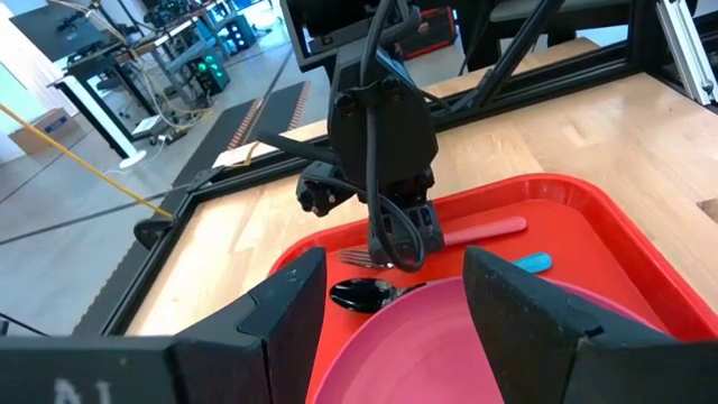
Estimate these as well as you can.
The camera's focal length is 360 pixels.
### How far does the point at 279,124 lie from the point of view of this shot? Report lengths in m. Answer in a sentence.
The point at 279,124 is at a depth of 3.205 metres.

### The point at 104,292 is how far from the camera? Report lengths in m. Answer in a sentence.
The distance from the camera to the point at 104,292 is 2.155 metres.

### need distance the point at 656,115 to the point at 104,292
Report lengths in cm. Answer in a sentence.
The distance separating the point at 656,115 and the point at 104,292 is roughly 263.7 centimetres.

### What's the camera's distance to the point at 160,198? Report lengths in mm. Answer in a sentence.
The point at 160,198 is at a depth of 2925 millimetres.

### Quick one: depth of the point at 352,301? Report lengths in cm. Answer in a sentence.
From the viewpoint of this photo, the point at 352,301 is 33.7 centimetres away.

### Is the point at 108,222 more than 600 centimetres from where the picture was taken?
no

